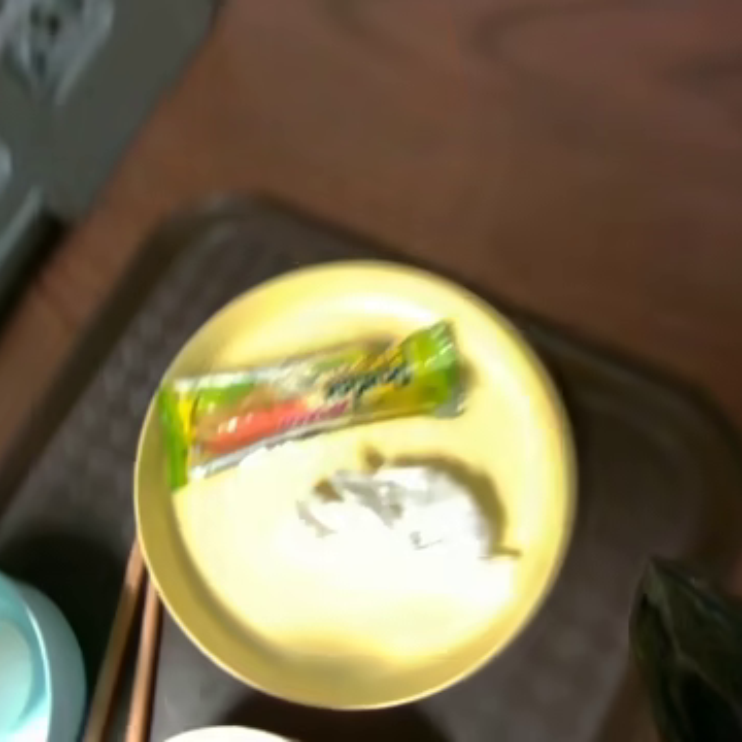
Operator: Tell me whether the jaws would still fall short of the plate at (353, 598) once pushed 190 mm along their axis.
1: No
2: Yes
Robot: 1: No
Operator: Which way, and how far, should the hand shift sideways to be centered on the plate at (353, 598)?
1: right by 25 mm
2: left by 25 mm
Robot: 1: right by 25 mm
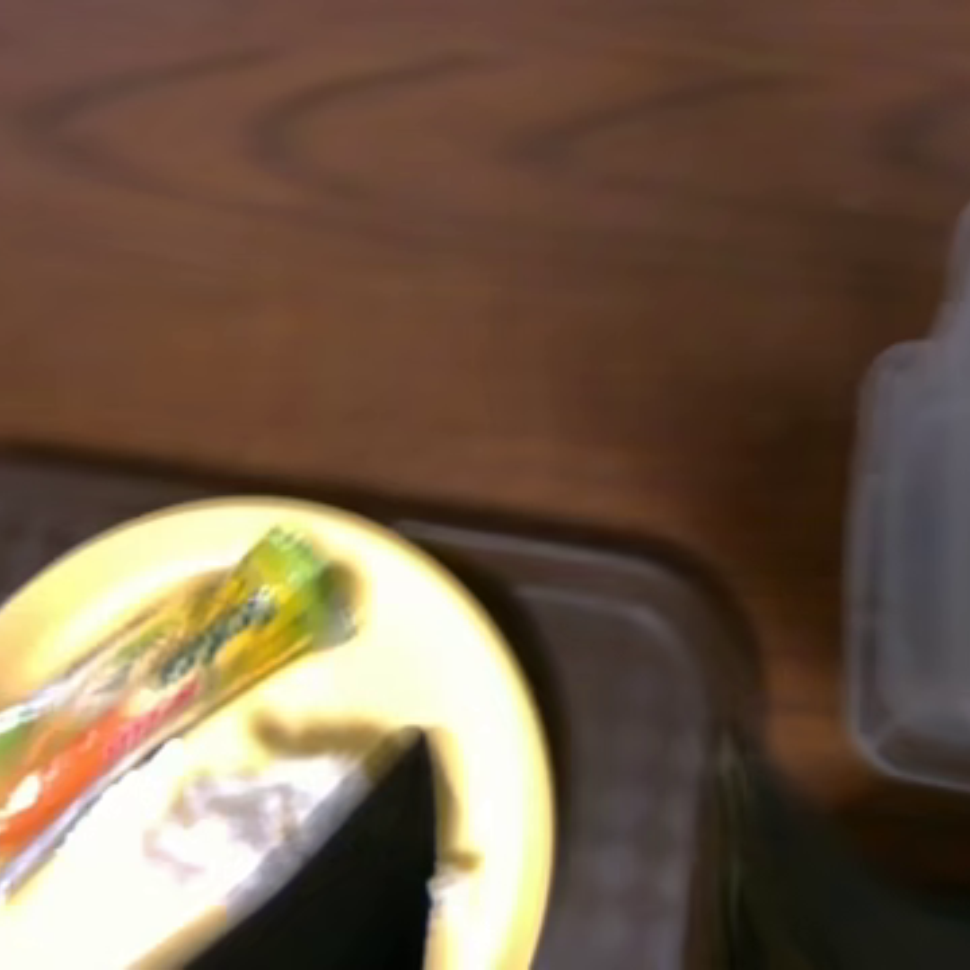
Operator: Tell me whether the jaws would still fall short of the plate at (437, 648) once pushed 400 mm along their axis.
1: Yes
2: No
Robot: 2: No
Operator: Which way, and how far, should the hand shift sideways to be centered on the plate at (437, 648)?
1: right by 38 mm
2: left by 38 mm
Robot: 2: left by 38 mm
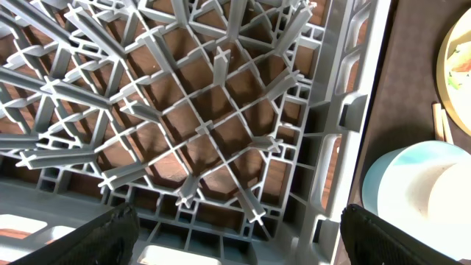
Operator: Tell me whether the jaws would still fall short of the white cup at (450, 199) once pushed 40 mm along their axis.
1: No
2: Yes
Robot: 2: Yes
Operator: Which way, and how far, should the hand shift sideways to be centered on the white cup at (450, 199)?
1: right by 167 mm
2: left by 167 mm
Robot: 1: right by 167 mm
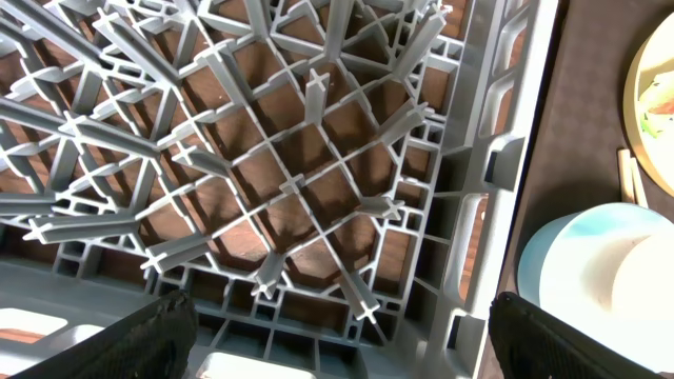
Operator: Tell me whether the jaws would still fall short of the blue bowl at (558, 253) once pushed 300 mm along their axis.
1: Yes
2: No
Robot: 2: No
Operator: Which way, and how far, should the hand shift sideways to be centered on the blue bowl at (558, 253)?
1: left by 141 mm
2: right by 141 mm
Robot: 2: right by 141 mm
